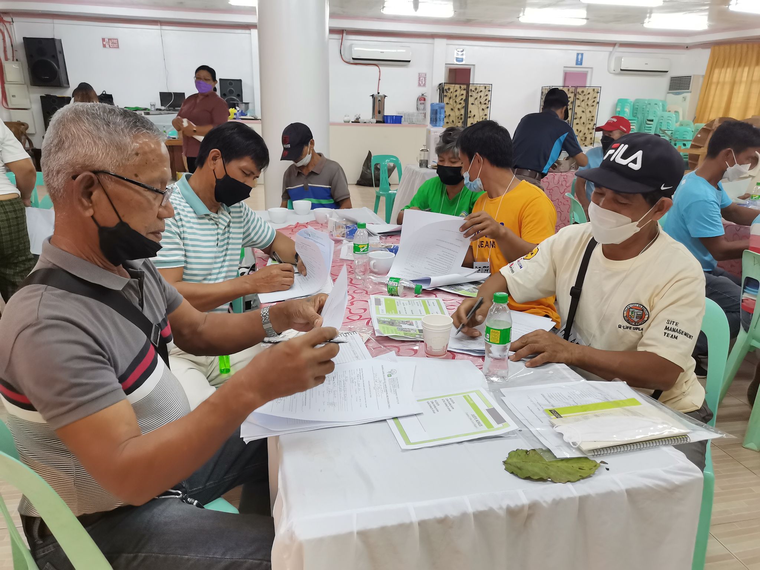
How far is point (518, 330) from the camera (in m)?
1.509
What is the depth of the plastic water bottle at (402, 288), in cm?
189.4
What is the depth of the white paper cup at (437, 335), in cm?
136.3
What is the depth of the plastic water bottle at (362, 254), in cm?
212.1
